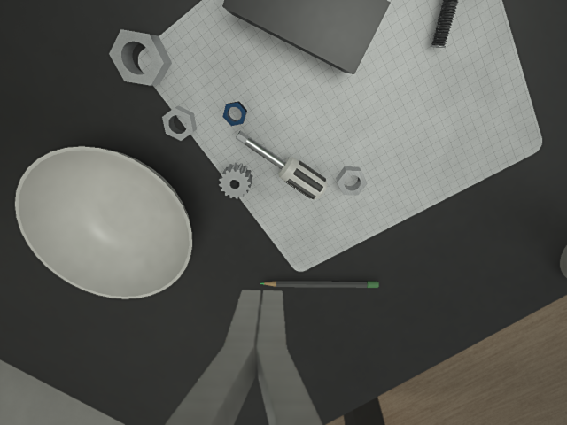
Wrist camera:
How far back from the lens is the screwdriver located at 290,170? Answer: 11.4 in
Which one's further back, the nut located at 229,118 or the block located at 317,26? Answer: the nut
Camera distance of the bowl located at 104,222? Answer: 13.5 in
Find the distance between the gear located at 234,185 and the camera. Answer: 12.2 in
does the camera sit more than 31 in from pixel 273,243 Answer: no
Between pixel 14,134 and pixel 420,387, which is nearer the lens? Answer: pixel 14,134
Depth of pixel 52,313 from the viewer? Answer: 16.0 in
